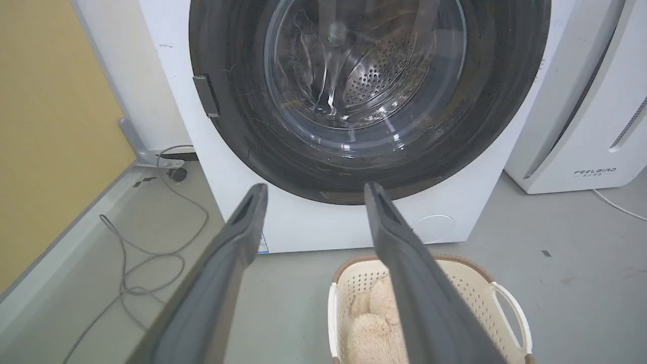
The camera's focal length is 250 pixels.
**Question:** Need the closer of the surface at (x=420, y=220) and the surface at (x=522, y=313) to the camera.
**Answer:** the surface at (x=522, y=313)

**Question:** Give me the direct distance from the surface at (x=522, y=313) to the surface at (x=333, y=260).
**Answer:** 400 millimeters

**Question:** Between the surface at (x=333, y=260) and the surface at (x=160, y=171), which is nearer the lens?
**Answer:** the surface at (x=333, y=260)

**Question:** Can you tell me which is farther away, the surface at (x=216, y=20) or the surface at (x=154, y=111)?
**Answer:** the surface at (x=154, y=111)

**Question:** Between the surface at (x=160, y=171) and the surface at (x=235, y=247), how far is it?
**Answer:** 1189 millimeters

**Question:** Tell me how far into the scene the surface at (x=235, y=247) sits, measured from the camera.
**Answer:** 76 millimeters

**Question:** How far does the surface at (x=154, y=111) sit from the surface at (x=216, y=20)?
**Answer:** 828 millimeters

